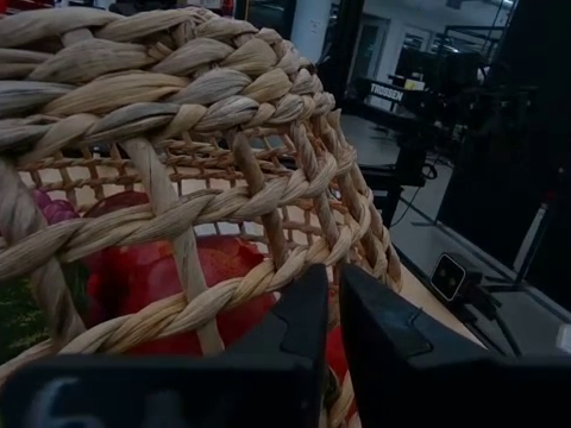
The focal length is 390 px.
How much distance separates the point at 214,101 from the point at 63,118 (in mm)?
36

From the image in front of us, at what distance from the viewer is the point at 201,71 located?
0.103 metres

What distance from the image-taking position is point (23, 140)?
85mm

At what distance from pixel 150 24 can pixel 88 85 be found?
0.022 meters

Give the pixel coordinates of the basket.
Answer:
(276, 279)

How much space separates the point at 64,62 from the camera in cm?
9.0

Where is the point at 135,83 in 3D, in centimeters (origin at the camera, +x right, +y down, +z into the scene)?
(-3.5, -3.0, 9.1)

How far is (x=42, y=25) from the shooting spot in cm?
9.1

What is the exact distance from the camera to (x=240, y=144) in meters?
0.107

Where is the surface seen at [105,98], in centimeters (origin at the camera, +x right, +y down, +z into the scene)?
(-4.2, -2.7, 9.1)

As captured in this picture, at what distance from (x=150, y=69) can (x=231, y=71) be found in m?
0.020

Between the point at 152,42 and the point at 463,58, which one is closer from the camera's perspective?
the point at 152,42

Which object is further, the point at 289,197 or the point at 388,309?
the point at 289,197

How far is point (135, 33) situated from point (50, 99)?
26 millimetres

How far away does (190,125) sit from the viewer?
9.7 cm

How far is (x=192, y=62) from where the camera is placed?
0.324 feet

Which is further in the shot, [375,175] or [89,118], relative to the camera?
[375,175]

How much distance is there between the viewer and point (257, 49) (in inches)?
4.43
